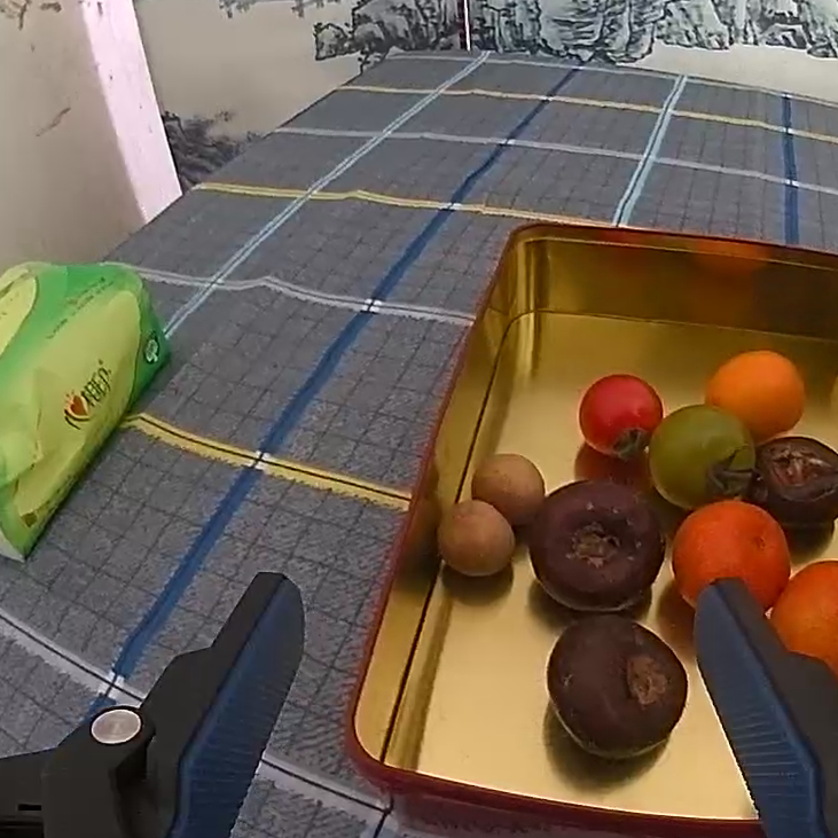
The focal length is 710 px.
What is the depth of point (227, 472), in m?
0.27
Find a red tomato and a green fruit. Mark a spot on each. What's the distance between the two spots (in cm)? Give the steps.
Red tomato: at (623, 412), depth ≈ 25.0 cm
Green fruit: at (699, 457), depth ≈ 22.8 cm
Offset in the image plane ≈ 2.7 cm
Depth offset = 25.0 − 22.8 = 2.2 cm
Straight-line distance = √(offset in the image plane² + depth offset²) = √(2.7² + 2.2²) = 3.5 cm
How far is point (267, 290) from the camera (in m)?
0.36
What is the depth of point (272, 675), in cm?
9.6
